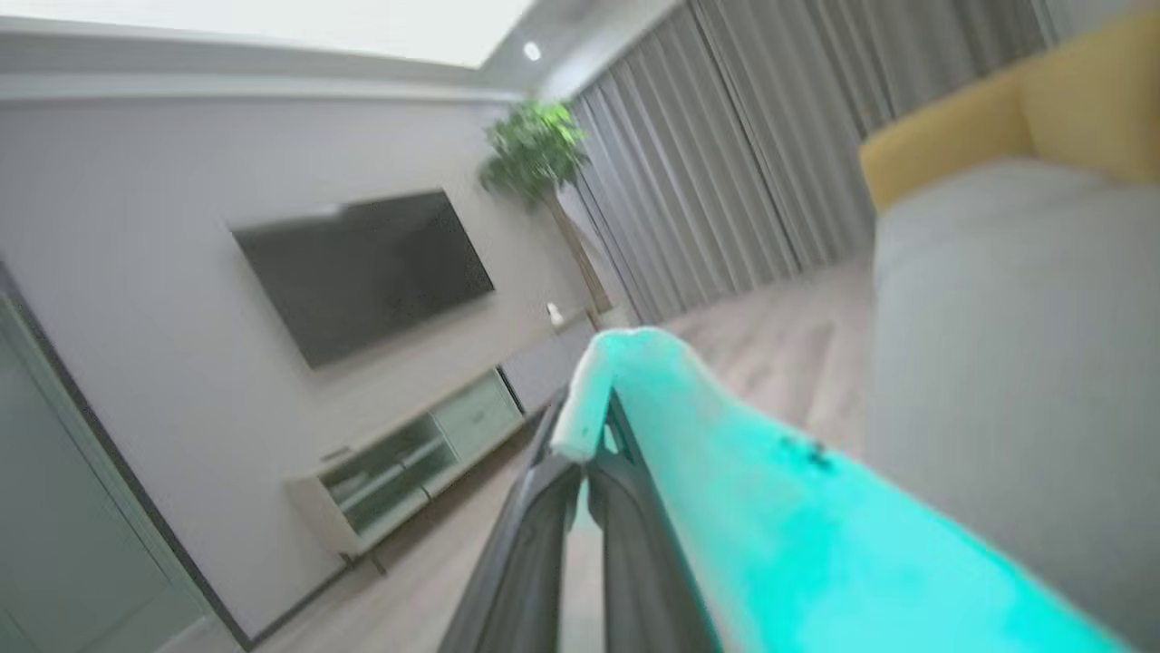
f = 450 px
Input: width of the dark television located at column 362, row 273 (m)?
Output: About 0.696 metres.
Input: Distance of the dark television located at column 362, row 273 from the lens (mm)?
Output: I'd estimate 2231 millimetres.
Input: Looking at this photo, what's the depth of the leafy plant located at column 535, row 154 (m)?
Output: Roughly 3.011 metres from the viewpoint.
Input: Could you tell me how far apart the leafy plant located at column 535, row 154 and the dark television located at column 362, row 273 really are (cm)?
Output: I get 146.5 centimetres.
